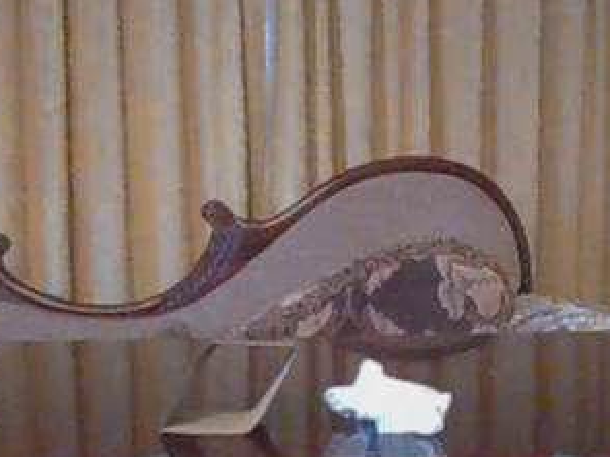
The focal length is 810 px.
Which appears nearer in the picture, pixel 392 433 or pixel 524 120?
pixel 392 433

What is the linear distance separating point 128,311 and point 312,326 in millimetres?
525

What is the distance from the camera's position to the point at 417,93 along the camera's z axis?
2641mm

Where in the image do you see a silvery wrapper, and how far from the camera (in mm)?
[225,396], 612 mm

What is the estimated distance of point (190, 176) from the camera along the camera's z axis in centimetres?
258.7

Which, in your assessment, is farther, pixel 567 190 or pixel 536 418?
pixel 567 190

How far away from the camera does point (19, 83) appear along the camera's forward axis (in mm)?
2554

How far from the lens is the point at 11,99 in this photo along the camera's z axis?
255.2cm

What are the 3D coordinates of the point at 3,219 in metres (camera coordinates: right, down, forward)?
(-0.943, -0.026, 2.553)

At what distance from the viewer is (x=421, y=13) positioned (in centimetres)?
263.2

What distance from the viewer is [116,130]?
257.3 cm

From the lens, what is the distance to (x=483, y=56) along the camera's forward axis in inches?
104.38

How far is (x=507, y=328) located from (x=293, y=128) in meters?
1.07

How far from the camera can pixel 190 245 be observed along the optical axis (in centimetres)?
259.2

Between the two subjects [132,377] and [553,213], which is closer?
[132,377]

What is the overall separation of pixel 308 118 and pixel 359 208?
628 millimetres

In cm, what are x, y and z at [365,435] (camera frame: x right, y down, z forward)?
(3.9, 13.2, 50.6)

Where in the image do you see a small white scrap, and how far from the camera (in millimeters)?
[388, 396], 527 millimeters

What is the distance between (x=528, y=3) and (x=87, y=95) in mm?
1434
